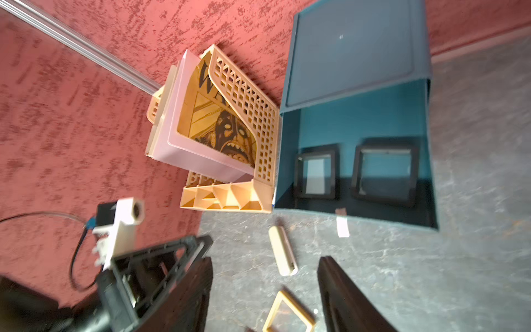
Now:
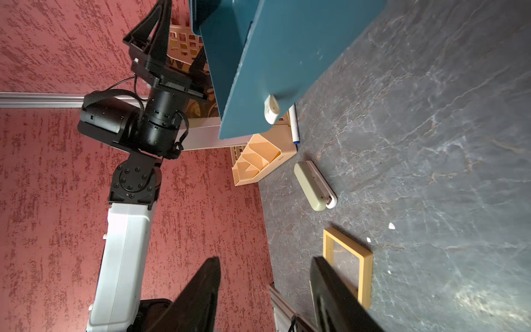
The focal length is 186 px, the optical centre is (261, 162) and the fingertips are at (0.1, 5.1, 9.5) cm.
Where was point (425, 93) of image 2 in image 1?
[384, 235]
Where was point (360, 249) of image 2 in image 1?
[307, 317]
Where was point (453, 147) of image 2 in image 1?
[390, 273]
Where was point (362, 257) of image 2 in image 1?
[311, 324]
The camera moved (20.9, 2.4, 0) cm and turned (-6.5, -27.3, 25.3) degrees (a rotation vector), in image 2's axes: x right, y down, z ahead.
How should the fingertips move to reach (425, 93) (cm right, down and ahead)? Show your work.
In image 1: (384, 235)
Lens distortion: small
With the camera's turn undone = (384, 235) rotated by (6.5, 27.3, -25.3) degrees = (621, 127)
Disparity in x = 621 − 425 = 196 px
Pixels from centre = 621 − 261 = 360 px
Depth = (focal length × move right − pixels from centre × move ahead) / disparity = (186 × 20.9 − 360 × 0) / 196 = (3887.4 − 0) / 196 = 3887.4 / 196 = 19.8 cm
Right of the camera ≈ 17.5 cm
Down from the camera ≈ -6.9 cm
Offset = (right, down, depth) − fingertips = (17.5, -6.9, 19.8) − (0.1, 5.1, 9.5) = (17.4, -12.0, 10.3) cm
If I closed now, would that point be between the fingertips? no
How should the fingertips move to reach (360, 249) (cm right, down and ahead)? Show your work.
In image 1: (307, 317)
Lens distortion: small
With the camera's turn undone = (307, 317) rotated by (6.5, 27.3, -25.3) degrees = (497, 270)
Disparity in x = 497 − 360 = 137 px
Pixels from centre = 497 − 261 = 236 px
Depth = (focal length × move right − pixels from centre × move ahead) / disparity = (186 × 20.9 − 236 × 0) / 137 = (3887.4 − 0) / 137 = 3887.4 / 137 = 28.4 cm
Right of the camera ≈ 15.1 cm
Down from the camera ≈ 12.4 cm
Offset = (right, down, depth) − fingertips = (15.1, 12.4, 28.4) − (0.1, 5.1, 9.5) = (15.0, 7.3, 18.9) cm
If I closed now, would that point be between the fingertips? no
